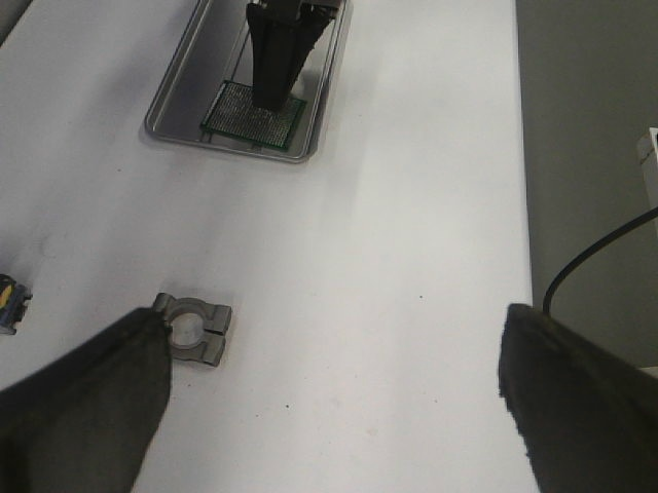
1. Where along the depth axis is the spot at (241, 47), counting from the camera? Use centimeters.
around 48.0 centimeters
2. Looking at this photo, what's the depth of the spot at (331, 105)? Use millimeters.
around 454 millimeters
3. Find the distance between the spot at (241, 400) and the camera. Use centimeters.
around 32.4 centimeters
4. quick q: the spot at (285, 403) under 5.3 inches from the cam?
no
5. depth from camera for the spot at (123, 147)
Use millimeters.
around 416 millimeters
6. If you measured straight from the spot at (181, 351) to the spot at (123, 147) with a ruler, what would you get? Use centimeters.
around 18.5 centimeters
